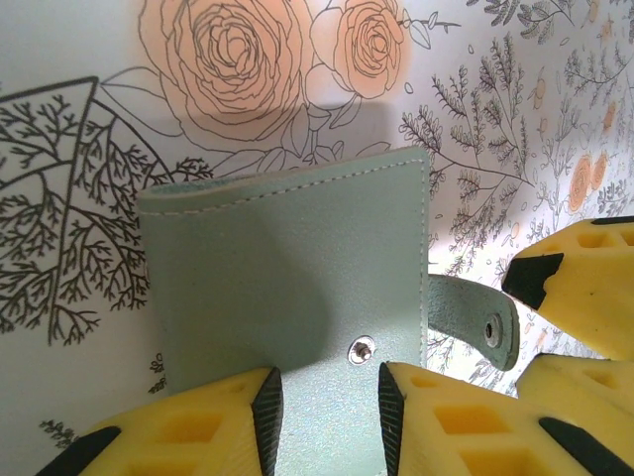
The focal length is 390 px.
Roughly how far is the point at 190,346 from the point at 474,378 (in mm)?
183

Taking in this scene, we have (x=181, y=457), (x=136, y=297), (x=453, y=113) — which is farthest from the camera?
(x=453, y=113)

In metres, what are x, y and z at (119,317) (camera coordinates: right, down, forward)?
(-0.040, 0.016, 0.077)

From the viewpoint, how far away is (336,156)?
106 millimetres

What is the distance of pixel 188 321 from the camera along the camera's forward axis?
0.247ft

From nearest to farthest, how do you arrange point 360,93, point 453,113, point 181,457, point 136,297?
point 181,457
point 136,297
point 360,93
point 453,113

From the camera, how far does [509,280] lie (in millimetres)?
135

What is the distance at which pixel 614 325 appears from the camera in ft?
0.428

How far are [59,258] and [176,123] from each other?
33 mm

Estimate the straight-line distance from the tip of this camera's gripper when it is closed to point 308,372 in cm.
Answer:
0.6

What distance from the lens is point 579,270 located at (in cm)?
12.5

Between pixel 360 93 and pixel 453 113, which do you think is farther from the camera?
pixel 453 113

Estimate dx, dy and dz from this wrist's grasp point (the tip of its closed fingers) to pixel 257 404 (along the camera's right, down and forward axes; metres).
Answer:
(-0.014, -0.004, -0.022)

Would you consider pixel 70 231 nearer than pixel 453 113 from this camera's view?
Yes

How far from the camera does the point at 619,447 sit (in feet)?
0.255

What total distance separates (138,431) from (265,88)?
0.072 metres

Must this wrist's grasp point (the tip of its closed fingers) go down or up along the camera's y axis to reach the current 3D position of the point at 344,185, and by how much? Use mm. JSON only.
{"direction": "up", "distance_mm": 46}

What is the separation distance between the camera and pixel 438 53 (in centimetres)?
12.5

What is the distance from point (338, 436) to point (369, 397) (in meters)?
0.014

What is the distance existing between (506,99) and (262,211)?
0.446 feet

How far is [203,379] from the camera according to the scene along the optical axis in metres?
0.081

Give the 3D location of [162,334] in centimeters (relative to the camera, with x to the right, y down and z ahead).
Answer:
(-3.2, 2.0, 7.8)

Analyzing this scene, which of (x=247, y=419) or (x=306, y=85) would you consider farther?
(x=306, y=85)

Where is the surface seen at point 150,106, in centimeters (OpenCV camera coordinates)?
(-3.2, -2.5, 7.2)

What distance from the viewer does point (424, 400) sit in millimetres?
69

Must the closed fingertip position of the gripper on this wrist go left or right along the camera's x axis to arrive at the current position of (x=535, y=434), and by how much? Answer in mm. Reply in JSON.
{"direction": "right", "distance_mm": 31}
